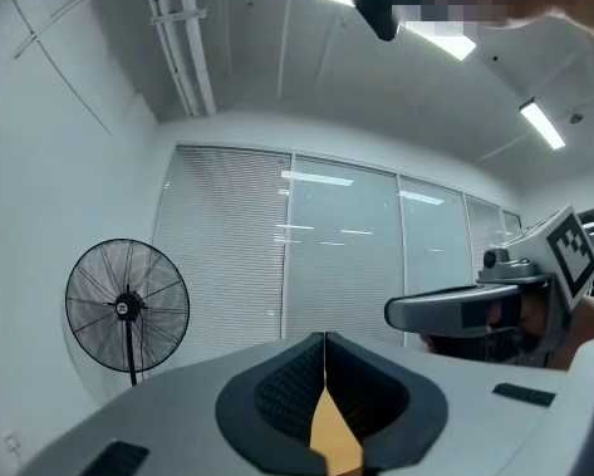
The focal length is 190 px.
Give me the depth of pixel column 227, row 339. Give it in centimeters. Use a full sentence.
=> Pixel column 227, row 339 appears at a camera distance of 141.2cm.
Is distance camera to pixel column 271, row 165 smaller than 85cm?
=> Nope.
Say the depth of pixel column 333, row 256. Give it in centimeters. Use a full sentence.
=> The range from the camera to pixel column 333, row 256 is 164.6cm.
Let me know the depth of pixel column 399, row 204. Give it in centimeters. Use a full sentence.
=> Seen from the camera, pixel column 399, row 204 lies at a depth of 185.4cm.
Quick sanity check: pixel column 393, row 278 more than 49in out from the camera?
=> Yep.
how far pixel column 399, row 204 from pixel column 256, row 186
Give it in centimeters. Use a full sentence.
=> In the real scene, pixel column 399, row 204 and pixel column 256, row 186 are separated by 148.4cm, point to point.
